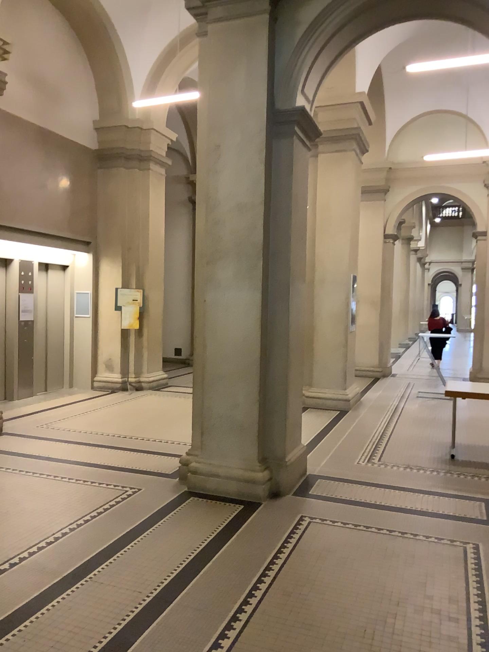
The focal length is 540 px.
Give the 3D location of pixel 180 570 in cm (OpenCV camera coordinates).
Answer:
(-37, 148, 320)

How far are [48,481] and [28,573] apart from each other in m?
1.54

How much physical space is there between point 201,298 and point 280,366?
90cm

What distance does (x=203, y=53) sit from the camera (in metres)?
4.60

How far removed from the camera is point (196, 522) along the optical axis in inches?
153

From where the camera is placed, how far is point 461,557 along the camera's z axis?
3422 millimetres

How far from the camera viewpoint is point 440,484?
4727mm

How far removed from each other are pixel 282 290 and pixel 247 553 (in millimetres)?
2066

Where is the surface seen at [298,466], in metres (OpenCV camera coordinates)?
(0.48, 1.30, 4.77)

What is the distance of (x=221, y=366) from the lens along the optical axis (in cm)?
461

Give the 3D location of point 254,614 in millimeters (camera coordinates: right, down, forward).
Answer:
(58, 1521, 2795)

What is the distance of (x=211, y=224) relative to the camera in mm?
4598

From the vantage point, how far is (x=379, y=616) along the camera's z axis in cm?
279

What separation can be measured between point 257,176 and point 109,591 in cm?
315

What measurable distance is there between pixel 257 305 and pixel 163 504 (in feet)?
5.69

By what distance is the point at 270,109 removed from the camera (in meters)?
4.47

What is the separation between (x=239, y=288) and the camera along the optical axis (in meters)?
4.51

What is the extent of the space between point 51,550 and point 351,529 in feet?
6.61
